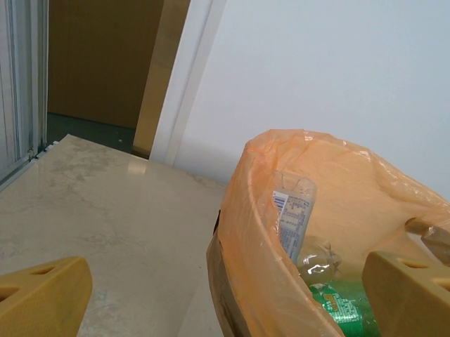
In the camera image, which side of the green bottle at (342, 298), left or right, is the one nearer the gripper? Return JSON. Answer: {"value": "left"}
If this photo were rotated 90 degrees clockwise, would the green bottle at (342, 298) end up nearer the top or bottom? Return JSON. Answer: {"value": "bottom"}
